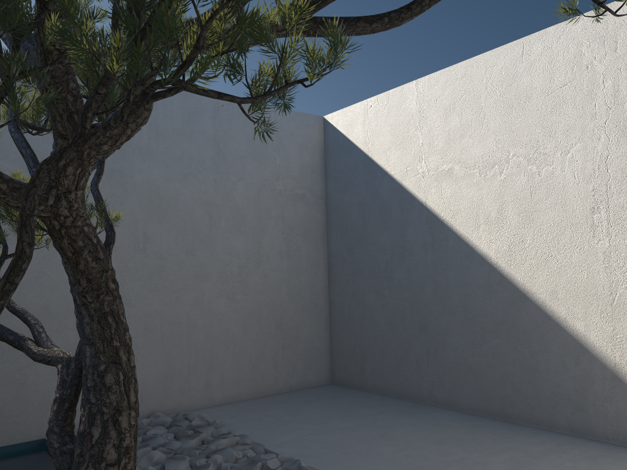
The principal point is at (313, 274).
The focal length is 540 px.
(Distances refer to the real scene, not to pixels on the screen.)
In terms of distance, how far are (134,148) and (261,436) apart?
2.48 meters

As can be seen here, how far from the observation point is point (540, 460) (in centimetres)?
316

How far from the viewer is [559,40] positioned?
3620mm

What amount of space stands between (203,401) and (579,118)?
11.9 feet

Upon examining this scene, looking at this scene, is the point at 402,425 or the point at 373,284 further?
the point at 373,284

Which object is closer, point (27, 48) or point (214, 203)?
point (27, 48)

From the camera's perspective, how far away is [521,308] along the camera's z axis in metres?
3.88

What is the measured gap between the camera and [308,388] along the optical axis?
534cm

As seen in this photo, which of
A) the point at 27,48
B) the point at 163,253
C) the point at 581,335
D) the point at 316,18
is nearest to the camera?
the point at 316,18

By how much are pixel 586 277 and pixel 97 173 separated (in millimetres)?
3087

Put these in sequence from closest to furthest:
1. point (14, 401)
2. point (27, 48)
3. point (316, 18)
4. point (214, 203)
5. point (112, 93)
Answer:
1. point (112, 93)
2. point (316, 18)
3. point (27, 48)
4. point (14, 401)
5. point (214, 203)

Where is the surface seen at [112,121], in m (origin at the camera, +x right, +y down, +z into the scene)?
(-0.26, -0.20, 0.71)

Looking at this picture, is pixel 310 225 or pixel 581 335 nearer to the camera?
pixel 581 335

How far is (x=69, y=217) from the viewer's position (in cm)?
132

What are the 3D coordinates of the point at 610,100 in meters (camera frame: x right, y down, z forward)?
(1.85, -1.08, 3.38)

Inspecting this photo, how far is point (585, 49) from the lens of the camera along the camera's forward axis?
11.4 feet

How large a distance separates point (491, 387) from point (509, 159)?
1696 millimetres

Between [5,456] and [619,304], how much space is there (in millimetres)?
4141

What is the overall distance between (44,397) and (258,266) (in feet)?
6.79

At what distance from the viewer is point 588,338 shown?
352cm

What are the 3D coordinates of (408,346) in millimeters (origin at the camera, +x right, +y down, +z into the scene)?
(833, 634, 4738)

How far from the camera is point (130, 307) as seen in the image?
432 cm

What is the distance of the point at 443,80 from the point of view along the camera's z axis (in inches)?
172
